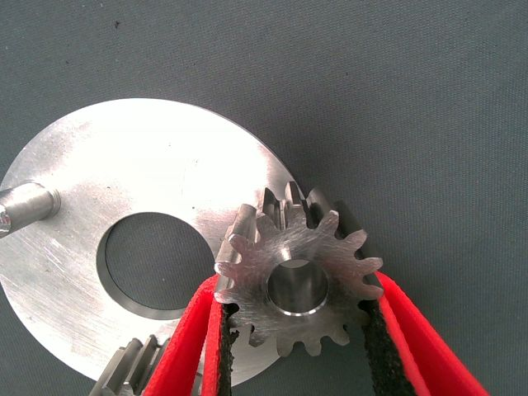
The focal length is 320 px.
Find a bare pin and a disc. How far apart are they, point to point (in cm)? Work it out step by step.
Bare pin: pixel (25, 205), depth ≈ 11.0 cm
Disc: pixel (124, 165), depth ≈ 12.1 cm
Difference in the image plane ≈ 3.4 cm
Depth difference = 12.1 - 11.0 = 1.1 cm
Straight-line distance = sqrt(difference in the image plane^2 + depth difference^2) = sqrt(3.4^2 + 1.1^2) = 3.6 cm
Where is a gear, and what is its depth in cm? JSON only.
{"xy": [272, 255], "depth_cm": 7.3}
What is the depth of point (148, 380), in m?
0.13
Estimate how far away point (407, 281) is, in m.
0.14
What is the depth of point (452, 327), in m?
0.15
